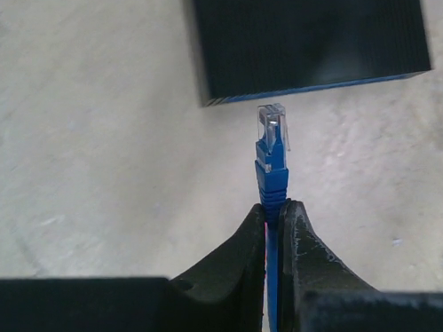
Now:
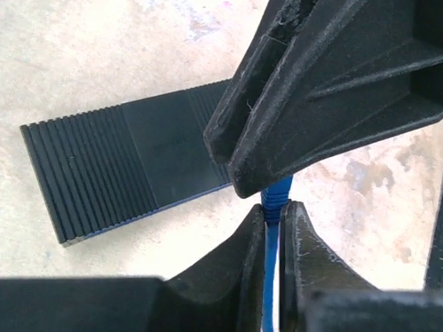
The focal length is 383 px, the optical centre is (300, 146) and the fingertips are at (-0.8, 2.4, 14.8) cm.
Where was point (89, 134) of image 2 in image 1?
out of view
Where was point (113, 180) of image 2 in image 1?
[262, 47]
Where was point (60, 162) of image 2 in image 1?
[215, 15]
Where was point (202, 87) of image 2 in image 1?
out of view
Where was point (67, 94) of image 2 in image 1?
out of view
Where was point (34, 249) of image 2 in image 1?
[172, 103]
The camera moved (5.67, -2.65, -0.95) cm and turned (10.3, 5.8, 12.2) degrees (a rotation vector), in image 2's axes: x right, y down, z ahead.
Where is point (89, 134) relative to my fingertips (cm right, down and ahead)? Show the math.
In image 1: out of view, so can't triangulate
Depth ≈ 20.8 cm
Right of the camera ≈ -11.6 cm
Down from the camera ≈ -0.6 cm
From the fingertips = (right, down, depth) - fingertips = (-11.6, -0.6, 20.8) - (-0.8, 2.4, 14.8) = (-10.8, -3.0, 6.0) cm
Between the fingers? no
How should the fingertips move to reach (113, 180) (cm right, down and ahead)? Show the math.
In image 1: (262, 47)
Lens distortion: small
With the camera's turn undone = (262, 47) rotated by (-10.3, -5.8, -12.2) degrees = (211, 131)
Parallax in x = 211 - 113 = 98 px
Pixels from centre = 211 - 300 = -89 px
Depth = (focal length × move right - pixels from centre × move ahead) / parallax = (383 × 5.67 - (-89) × (-0.95)) / 98 = (2171.61 - 84.55) / 98 = 2087.06 / 98 = 21.3 cm
Right of the camera = (x - centre x) × depth / focal length = (113 - 300) × 21.3 / 383 = -10.4 cm
Down from the camera = (y - centre y) × depth / focal length = (180 - 146) × 21.3 / 383 = 1.9 cm
From the fingertips = (right, down, depth) - fingertips = (-10.4, 1.9, 21.3) - (-0.8, 2.4, 14.8) = (-9.6, -0.5, 6.5) cm
Between the fingers? no
